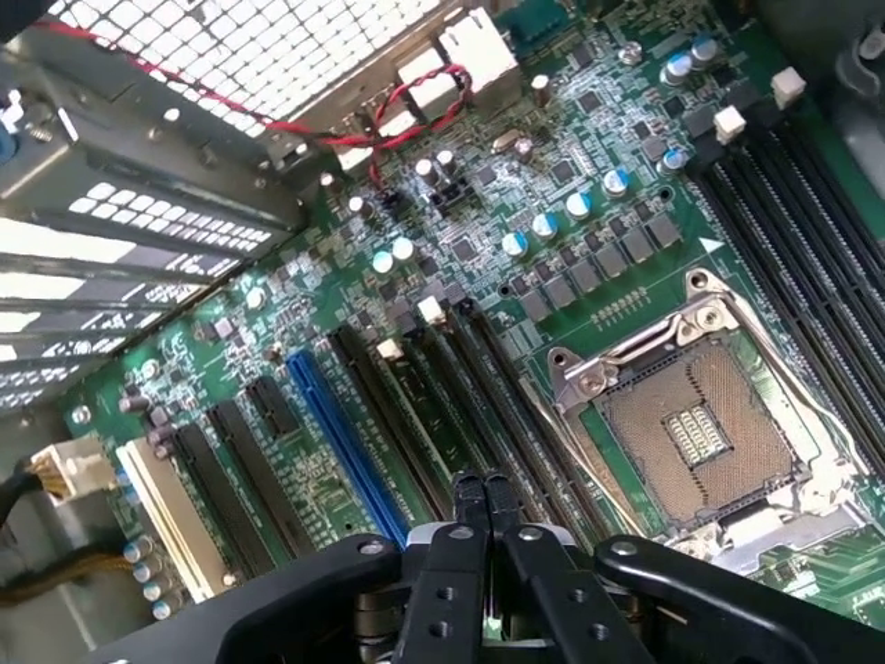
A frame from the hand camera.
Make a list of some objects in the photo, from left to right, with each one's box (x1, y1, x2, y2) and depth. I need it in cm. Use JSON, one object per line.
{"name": "green motherboard", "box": [62, 0, 885, 628], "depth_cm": 20.0}
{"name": "white connector slot", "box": [116, 439, 228, 603], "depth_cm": 21.8}
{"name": "cylindrical capacitor", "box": [119, 394, 151, 414], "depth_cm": 22.4}
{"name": "cylindrical capacitor", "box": [123, 535, 155, 564], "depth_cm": 22.9}
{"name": "cylindrical capacitor", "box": [133, 556, 163, 584], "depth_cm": 22.9}
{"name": "black RAM slot", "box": [173, 423, 275, 578], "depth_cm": 22.1}
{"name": "black RAM slot", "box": [206, 400, 314, 557], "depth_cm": 21.6}
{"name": "black RAM slot", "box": [245, 376, 300, 437], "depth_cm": 21.3}
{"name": "blue expansion slot", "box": [286, 350, 408, 548], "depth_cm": 20.8}
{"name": "black expansion slot", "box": [326, 325, 454, 520], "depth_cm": 20.6}
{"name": "cylindrical capacitor", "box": [415, 159, 440, 187], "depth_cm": 19.6}
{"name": "cylindrical capacitor", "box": [436, 149, 456, 177], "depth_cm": 19.5}
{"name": "cylindrical capacitor", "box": [502, 231, 528, 259], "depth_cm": 19.5}
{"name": "cylindrical capacitor", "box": [531, 75, 552, 108], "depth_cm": 18.8}
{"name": "cylindrical capacitor", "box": [532, 213, 559, 241], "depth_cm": 19.2}
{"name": "cylindrical capacitor", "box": [566, 192, 592, 220], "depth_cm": 19.0}
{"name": "cylindrical capacitor", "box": [603, 169, 629, 198], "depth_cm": 18.8}
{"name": "cylindrical capacitor", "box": [657, 147, 689, 176], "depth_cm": 18.3}
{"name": "cylindrical capacitor", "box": [661, 53, 693, 87], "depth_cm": 18.3}
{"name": "cylindrical capacitor", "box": [689, 35, 719, 71], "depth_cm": 18.1}

